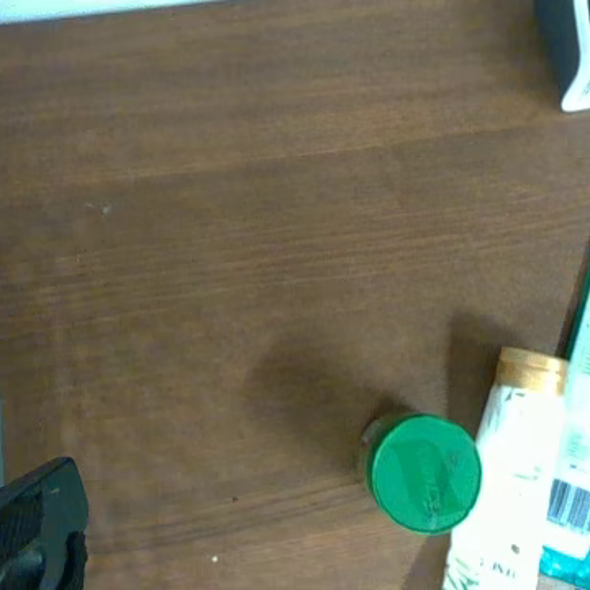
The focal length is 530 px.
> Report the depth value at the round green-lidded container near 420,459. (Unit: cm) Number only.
30.8
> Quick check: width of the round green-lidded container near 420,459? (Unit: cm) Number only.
6.9
